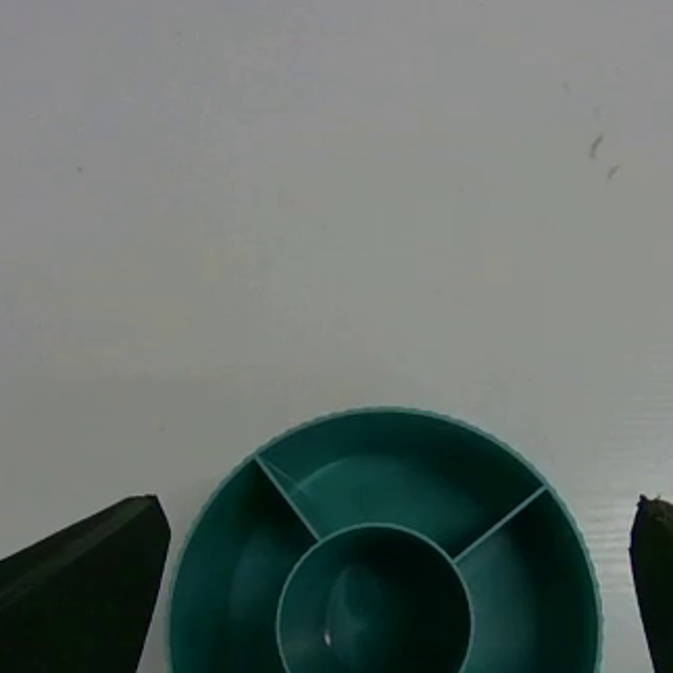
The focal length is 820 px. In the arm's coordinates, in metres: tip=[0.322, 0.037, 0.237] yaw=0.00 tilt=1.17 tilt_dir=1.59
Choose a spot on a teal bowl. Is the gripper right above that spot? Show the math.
Teal bowl: at (384, 611)
Spot straight below the gripper: (437, 604)
Error right in the image ≈ -0.020 m
Error up in the image ≈ -0.005 m
Image right, in the arm's axes = (cos(yaw), sin(yaw)) = (cos(0.00), sin(0.00)) = (1.000, 0.000)
Image up, in the arm's axes = (-sin(yaw), cos(yaw)) = (0.000, 1.000)
Move = error right × image right + error up × image up = -0.020 × (1.000, 0.000) + (-0.005) × (0.000, 1.000) = (-0.020, -0.005) m
Goal = tip + move = (0.322, 0.037) + (-0.020, -0.005) = (0.302, 0.032) m
Distance to move = √((-0.020)² + (-0.005)²) = 0.021 m
Lined up (within 0.02 m)? 0.021 ≥ 0.02, so no
